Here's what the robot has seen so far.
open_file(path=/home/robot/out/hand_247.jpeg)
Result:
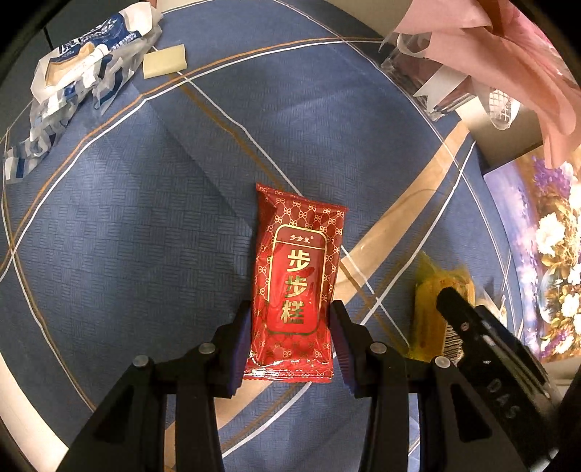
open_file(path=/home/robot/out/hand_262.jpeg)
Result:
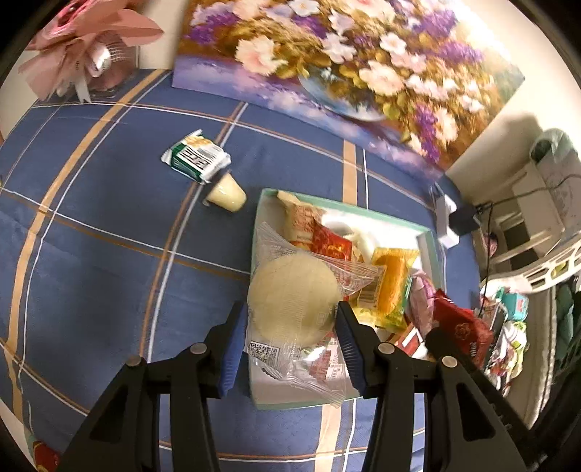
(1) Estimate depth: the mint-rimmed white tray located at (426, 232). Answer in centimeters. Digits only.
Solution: 33.2
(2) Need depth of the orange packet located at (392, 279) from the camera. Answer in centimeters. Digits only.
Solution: 23.0
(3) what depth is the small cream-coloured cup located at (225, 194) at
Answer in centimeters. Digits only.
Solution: 22.9
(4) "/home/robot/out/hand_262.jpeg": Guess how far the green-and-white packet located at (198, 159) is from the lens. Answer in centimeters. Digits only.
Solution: 23.4
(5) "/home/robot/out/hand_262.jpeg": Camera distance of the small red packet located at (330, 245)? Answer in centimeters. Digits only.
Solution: 22.6
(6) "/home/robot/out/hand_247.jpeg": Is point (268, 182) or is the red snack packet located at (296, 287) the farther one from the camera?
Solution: point (268, 182)
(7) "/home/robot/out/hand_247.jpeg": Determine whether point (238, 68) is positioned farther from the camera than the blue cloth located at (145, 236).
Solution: Yes.
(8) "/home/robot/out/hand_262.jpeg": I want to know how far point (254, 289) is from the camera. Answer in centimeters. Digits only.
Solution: 11.9
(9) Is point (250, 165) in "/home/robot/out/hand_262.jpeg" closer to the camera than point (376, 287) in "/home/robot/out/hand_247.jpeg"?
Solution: No.
